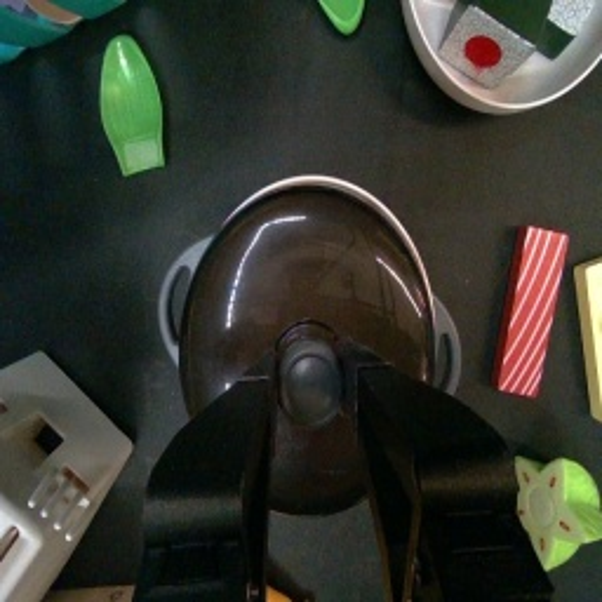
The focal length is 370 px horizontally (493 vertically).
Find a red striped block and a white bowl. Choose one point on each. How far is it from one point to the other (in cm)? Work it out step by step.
Red striped block: at (534, 306), depth ≈ 22.1 cm
White bowl: at (473, 97), depth ≈ 18.8 cm
Offset across the image ≈ 9.7 cm
Depth offset = 22.1 − 18.8 = 3.3 cm
Distance = √(offset across the image² + depth offset²) = √(9.7² + 3.3²) = 10.2 cm
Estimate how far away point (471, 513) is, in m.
0.07
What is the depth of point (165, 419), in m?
0.24
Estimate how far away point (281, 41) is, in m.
0.21
